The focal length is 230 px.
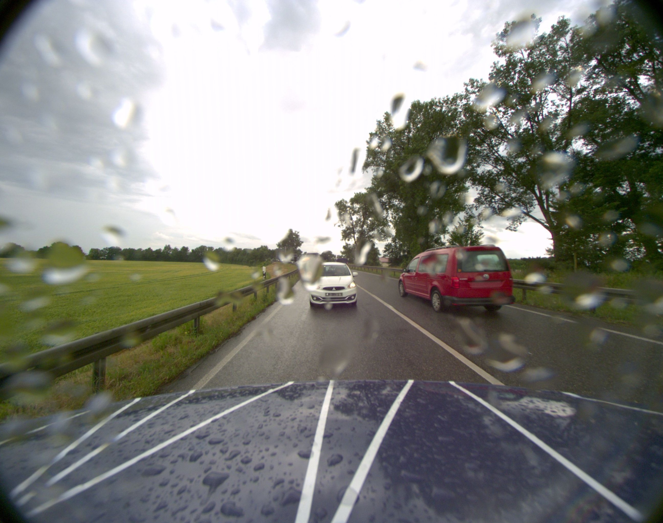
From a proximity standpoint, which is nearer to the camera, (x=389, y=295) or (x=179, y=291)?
(x=389, y=295)

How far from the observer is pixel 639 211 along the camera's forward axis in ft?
90.5

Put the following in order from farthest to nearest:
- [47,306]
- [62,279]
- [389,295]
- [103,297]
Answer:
[62,279] → [103,297] → [47,306] → [389,295]

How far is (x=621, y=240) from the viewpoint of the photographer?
79.0ft

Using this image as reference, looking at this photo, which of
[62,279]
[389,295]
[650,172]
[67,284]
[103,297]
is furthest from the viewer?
[62,279]

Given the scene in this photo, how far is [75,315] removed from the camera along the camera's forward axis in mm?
11666

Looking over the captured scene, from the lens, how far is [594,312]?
21.1 feet

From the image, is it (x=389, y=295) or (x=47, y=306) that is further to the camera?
(x=47, y=306)

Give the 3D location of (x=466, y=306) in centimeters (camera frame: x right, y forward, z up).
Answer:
(299, 522, -95)

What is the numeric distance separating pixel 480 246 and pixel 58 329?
28.3 m

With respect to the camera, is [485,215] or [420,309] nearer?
[420,309]

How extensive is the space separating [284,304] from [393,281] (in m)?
10.1

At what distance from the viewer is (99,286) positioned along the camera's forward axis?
24004mm

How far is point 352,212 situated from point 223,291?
55.4 metres

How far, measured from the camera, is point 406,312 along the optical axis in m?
7.32

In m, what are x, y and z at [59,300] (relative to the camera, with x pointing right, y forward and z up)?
(-18.56, 15.85, -2.47)

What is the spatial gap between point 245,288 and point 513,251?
21.9 metres

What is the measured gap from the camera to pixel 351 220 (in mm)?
72363

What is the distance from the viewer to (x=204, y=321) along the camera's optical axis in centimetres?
484

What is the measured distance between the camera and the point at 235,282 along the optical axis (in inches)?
1221

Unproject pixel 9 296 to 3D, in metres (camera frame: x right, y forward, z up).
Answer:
(-23.05, 16.61, -2.31)

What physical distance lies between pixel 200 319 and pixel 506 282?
5.86m

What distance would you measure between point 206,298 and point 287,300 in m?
9.67
